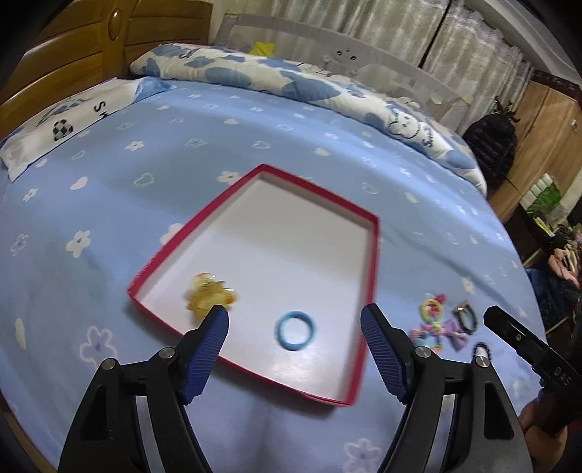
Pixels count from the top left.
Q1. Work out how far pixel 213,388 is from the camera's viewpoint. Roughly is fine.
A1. 6 in

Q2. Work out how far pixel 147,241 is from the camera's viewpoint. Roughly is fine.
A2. 9 in

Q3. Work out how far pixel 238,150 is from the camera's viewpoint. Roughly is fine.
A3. 16 in

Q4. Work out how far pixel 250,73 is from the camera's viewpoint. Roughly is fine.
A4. 28 in

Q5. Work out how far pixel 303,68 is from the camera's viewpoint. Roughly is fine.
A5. 36 in

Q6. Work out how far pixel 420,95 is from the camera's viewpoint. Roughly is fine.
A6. 44 in

